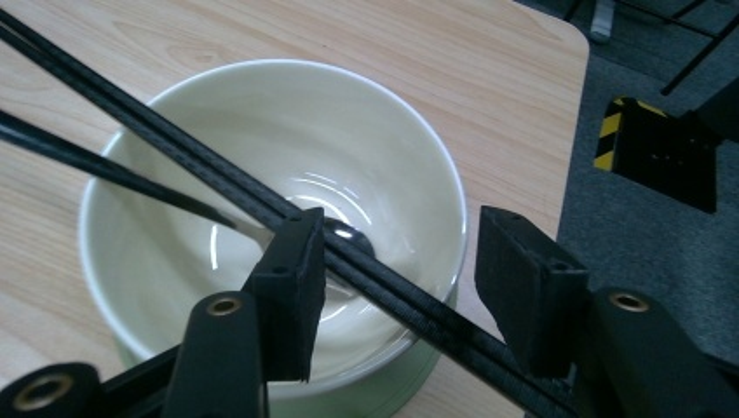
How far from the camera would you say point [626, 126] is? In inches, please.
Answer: That's 47.5 in.
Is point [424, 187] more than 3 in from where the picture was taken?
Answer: Yep
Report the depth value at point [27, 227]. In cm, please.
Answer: The camera is 17.4 cm from point [27, 227].
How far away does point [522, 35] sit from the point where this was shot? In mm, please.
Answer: The depth is 294 mm.
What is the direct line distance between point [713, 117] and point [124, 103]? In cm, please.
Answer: That's roughly 138.5 cm.
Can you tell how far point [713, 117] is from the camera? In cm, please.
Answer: About 103.1 cm.
